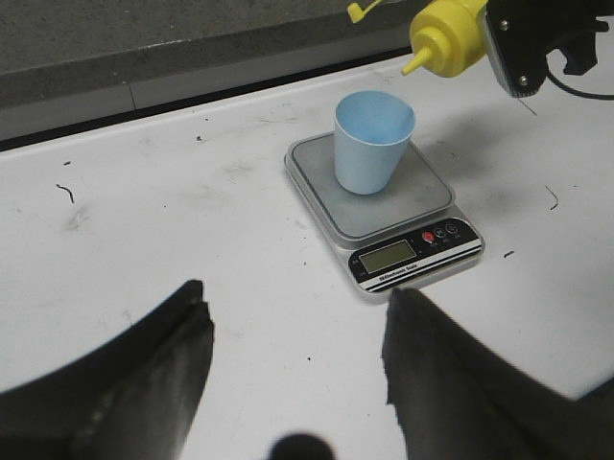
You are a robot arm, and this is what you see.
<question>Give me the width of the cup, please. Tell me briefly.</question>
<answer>The cup: about 6.7cm.</answer>
